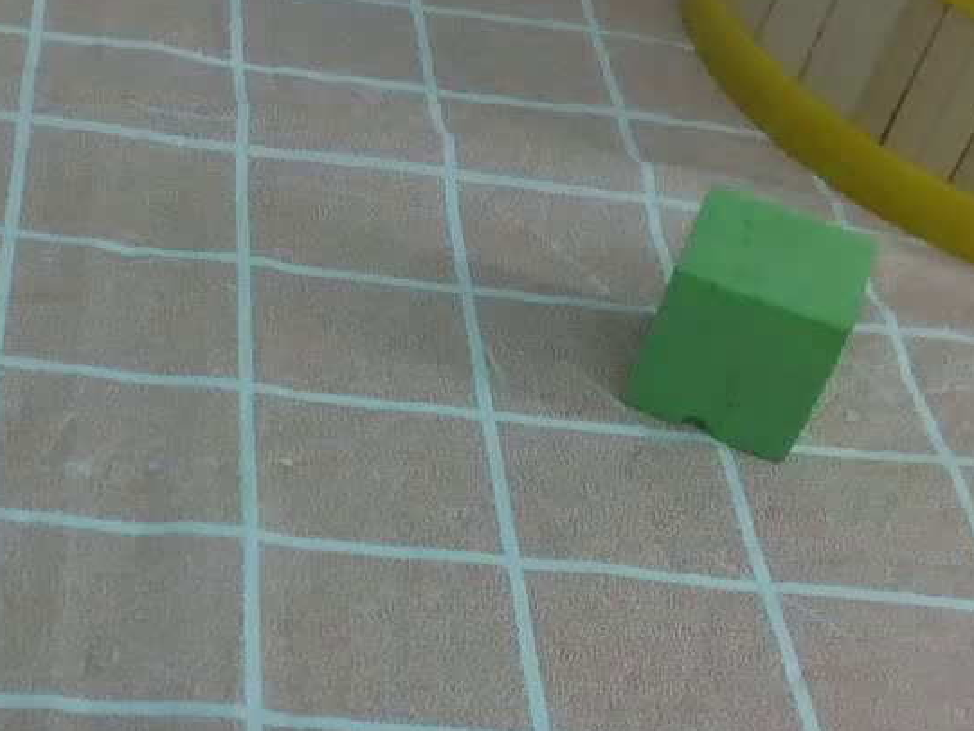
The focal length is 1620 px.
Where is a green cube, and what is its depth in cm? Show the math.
Pixel: (746, 324)
Endpoints: (708, 435), (797, 213)
Apparent span = sqrt((797 - 708)^2 + (435 - 213)^2) = 239 px
True span ≈ 4.7 cm
Depth = focal length * true span / apparent span = 1620 * 4.7 / 239 = 31.9 cm
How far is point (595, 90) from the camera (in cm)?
41.3
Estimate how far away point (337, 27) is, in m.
0.42
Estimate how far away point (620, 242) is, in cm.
36.9
